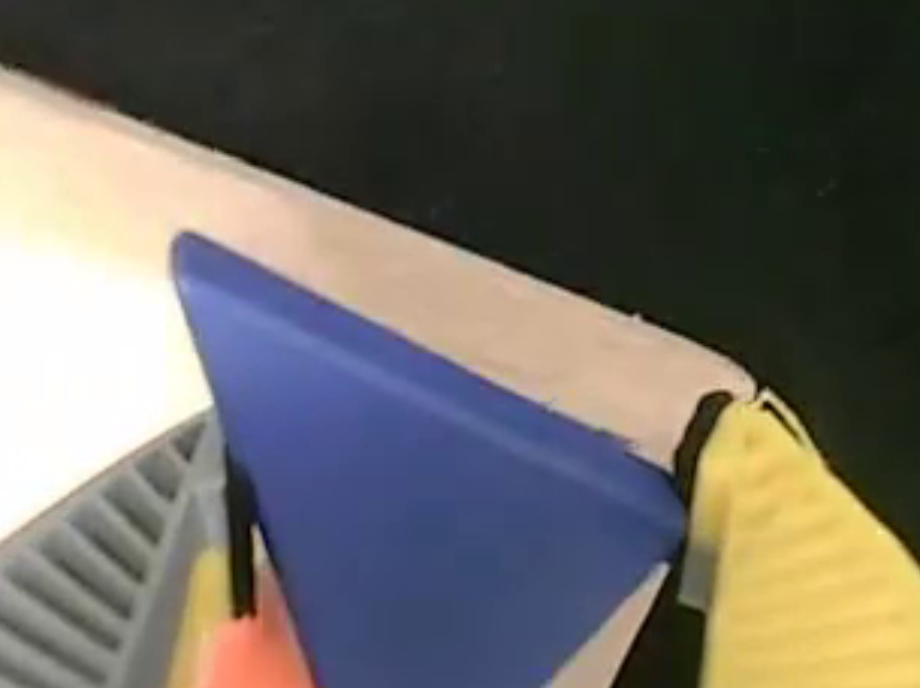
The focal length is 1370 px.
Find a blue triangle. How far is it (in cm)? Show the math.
Position in the image: (456, 529)
Edge pixels: (269, 547), (592, 430)
Size in pixels = √((592 - 269)² + (547 - 430)²) = 344 px
Real size ≈ 3.0 cm
Depth = focal length · real size / size in pixels = 1370 · 3.0 / 344 = 11.9 cm
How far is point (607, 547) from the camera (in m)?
0.118
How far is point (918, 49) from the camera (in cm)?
14.0
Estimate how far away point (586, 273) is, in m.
0.142
